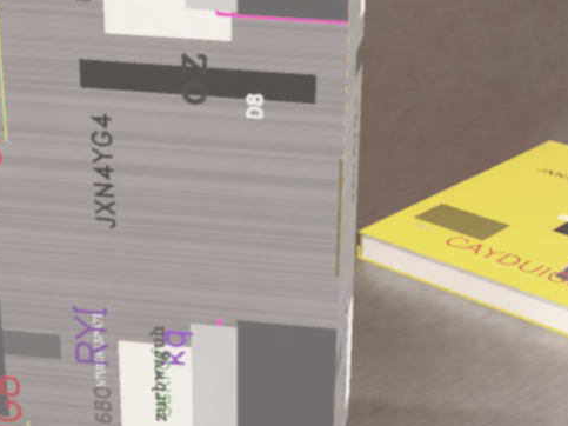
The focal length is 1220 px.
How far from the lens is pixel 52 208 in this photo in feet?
1.48

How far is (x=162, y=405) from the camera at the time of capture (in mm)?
477

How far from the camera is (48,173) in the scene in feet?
1.47

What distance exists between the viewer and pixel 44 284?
0.47 m

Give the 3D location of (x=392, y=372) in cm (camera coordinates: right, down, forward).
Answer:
(5.6, 8.3, 63.6)

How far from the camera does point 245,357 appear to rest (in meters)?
0.46

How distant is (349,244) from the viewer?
1.561 feet

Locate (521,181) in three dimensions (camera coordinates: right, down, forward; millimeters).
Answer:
(164, -21, 838)

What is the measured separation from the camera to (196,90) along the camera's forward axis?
424 mm

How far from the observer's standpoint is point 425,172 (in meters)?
0.90

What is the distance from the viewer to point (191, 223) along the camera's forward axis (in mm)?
445
